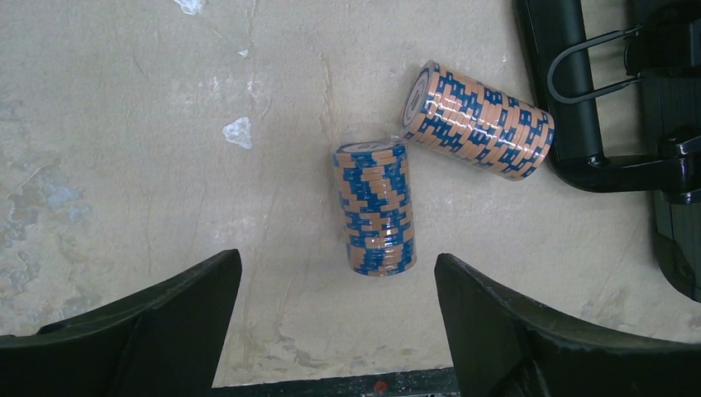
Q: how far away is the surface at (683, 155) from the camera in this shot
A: It's roughly 0.174 meters from the lens.
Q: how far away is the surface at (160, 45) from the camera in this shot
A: It's roughly 0.182 meters from the lens.
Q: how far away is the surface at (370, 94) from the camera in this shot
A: It's roughly 0.198 meters from the lens.
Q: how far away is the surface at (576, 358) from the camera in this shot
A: It's roughly 0.055 meters from the lens.
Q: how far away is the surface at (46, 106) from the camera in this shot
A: It's roughly 0.187 meters from the lens.
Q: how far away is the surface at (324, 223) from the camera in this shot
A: It's roughly 0.220 meters from the lens.
